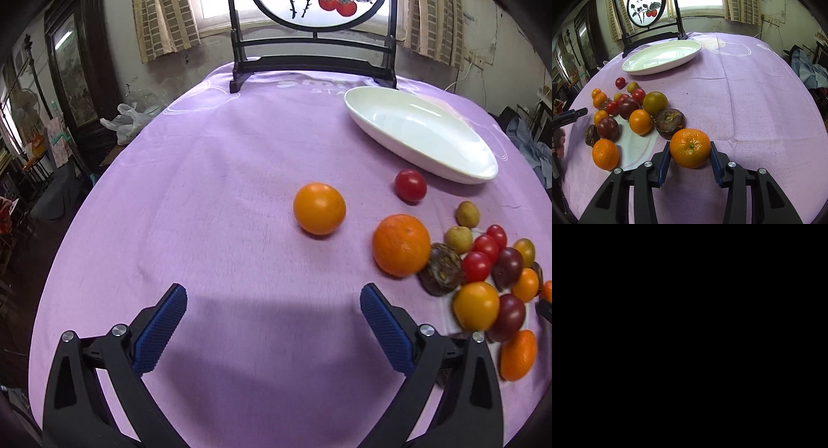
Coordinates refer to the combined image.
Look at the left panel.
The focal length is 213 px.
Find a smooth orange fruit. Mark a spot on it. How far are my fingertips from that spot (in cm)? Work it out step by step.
Where the fingertips would meet: pixel (272, 282), depth ≈ 13.1 cm
Smooth orange fruit: pixel (319, 208), depth ≈ 13.8 cm
Forward = object depth - fingertip depth = 13.8 - 13.1 = 0.7 cm
Right of the fingertips ≈ 3.1 cm
Down from the fingertips ≈ -4.7 cm
Total distance = sqrt(forward^2 + right^2 + down^2) = sqrt(0.7^2 + 3.1^2 + (-4.7)^2) = 5.7 cm
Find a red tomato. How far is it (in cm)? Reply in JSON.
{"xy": [410, 185], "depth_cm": 15.6}
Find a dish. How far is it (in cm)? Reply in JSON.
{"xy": [420, 135], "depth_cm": 23.4}
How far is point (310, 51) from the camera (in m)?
0.76
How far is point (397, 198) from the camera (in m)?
0.17
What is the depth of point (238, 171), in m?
0.20
